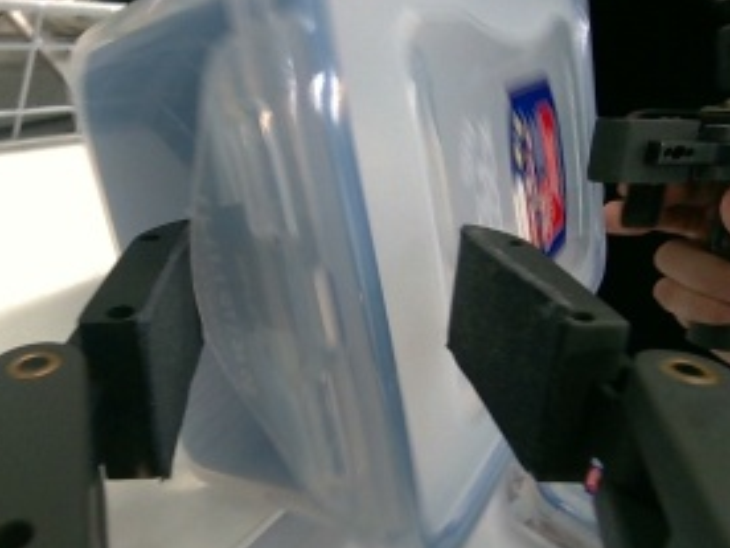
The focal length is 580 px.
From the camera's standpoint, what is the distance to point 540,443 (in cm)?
8.9

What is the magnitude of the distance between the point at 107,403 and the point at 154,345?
0.011 meters

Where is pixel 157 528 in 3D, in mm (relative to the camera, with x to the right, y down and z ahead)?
(-116, 143, 306)

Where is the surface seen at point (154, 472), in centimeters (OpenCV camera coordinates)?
(-3.2, 3.0, 8.3)

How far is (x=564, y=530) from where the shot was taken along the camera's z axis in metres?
0.467

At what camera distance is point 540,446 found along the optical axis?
0.089 m

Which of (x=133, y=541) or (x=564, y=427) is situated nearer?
(x=564, y=427)

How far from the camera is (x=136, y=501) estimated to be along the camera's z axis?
1.015 feet

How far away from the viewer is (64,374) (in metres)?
0.070

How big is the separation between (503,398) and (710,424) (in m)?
0.033

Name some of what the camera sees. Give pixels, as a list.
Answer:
- container [363, 231]

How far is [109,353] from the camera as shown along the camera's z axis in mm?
77

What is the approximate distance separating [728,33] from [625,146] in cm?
11.8

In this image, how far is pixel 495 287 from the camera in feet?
0.315

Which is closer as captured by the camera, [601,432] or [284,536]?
[601,432]

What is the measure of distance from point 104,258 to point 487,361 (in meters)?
0.391

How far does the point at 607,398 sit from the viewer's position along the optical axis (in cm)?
7.9
